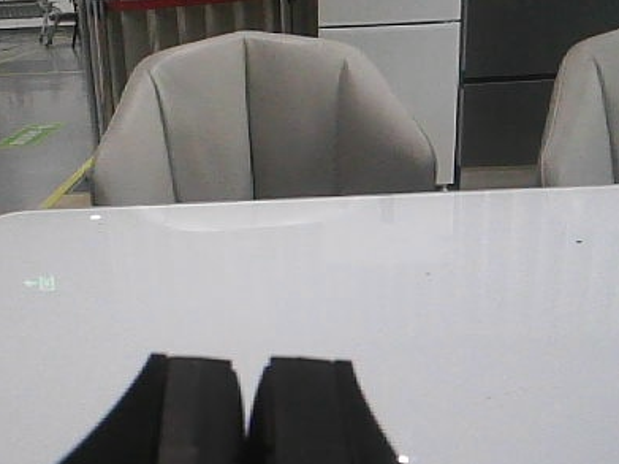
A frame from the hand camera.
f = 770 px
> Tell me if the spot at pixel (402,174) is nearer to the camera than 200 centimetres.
yes
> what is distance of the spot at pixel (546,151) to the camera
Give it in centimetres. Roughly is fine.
around 103 centimetres
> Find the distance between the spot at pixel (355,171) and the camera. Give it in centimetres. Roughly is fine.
around 116 centimetres
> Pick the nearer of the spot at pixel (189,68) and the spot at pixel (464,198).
the spot at pixel (464,198)
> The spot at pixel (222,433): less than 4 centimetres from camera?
no
